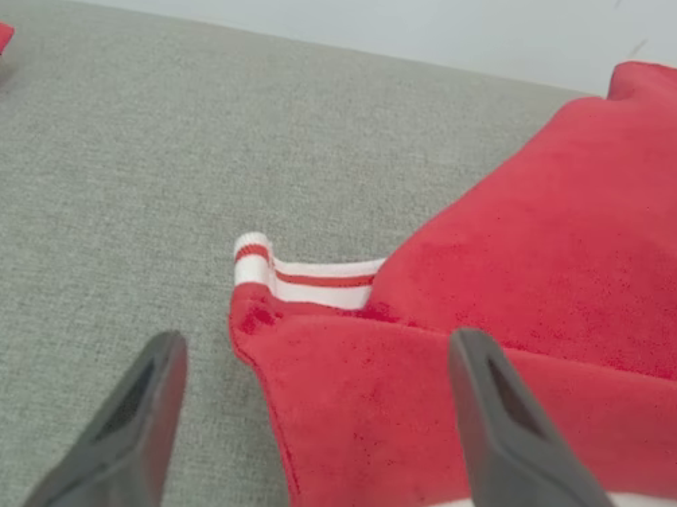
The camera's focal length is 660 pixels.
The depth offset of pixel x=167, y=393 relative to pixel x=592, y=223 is -6 in.
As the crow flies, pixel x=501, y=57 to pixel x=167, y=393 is 24 in.
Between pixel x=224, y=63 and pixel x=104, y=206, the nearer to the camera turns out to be pixel x=104, y=206.
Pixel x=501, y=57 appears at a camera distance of 25 in.
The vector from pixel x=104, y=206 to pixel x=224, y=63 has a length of 7 in.
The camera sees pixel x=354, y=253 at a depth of 10 in.
